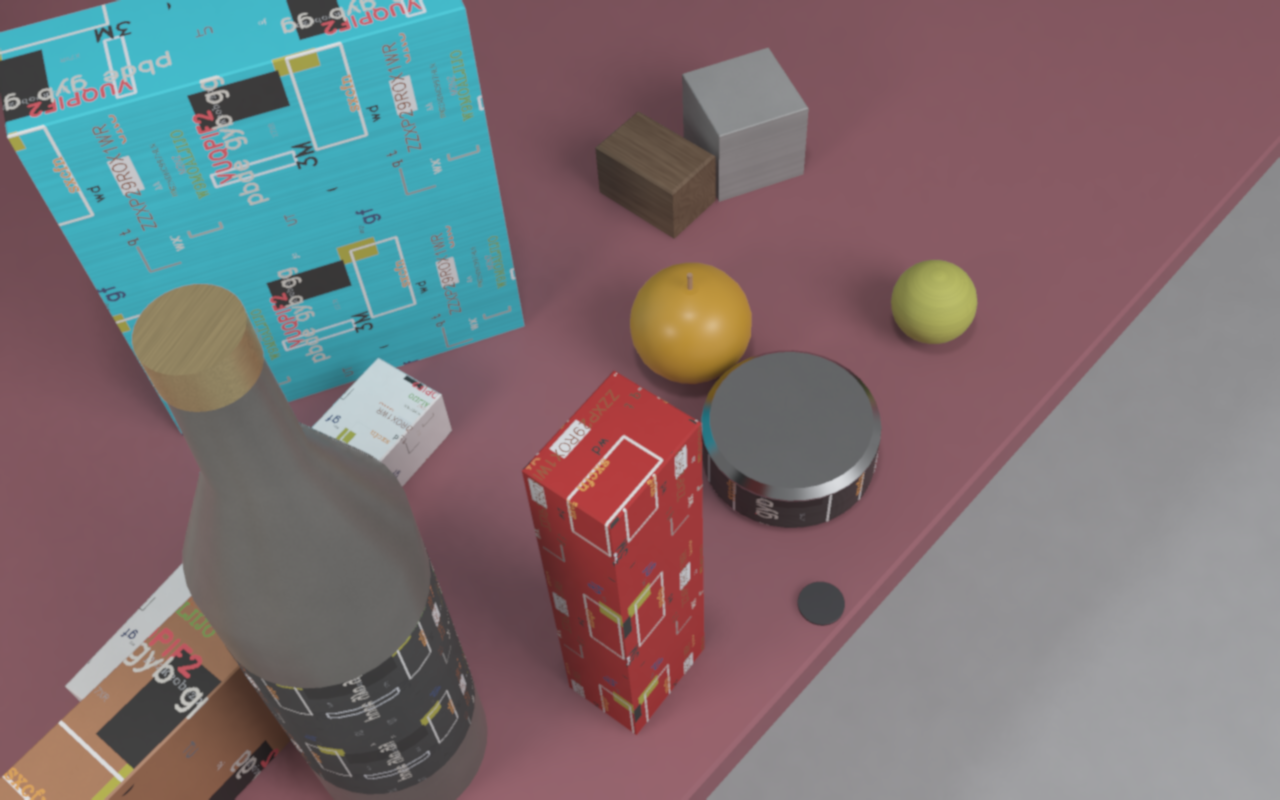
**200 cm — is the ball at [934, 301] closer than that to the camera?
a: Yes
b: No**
a: Yes

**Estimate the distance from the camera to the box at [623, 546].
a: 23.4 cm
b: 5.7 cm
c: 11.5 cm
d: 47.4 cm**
d: 47.4 cm

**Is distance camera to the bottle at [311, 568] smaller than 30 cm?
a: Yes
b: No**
b: No

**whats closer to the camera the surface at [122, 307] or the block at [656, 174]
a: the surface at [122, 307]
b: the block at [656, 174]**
a: the surface at [122, 307]

